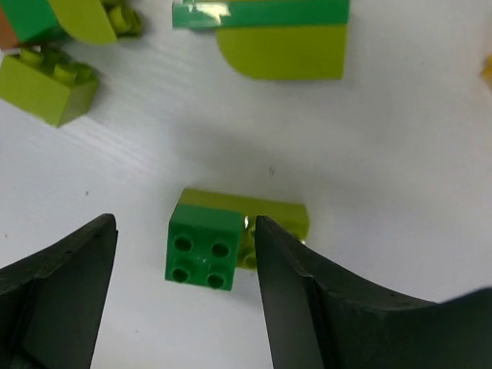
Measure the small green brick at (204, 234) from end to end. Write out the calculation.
True span ≈ 3.5 cm
Edge pixels: (197, 284), (209, 208)
Apparent span = √((209 − 197)² + (284 − 208)²) = 77 px
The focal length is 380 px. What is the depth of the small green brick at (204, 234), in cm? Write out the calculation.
Distance = focal length × true span / apparent span = 380 × 3.5 / 77 = 17.3 cm
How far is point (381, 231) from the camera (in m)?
0.191
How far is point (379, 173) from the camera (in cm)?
18.1
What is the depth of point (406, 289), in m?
0.201
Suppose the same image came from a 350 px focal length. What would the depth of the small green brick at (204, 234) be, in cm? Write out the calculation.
Distance = focal length × true span / apparent span = 350 × 3.5 / 77 = 15.9 cm
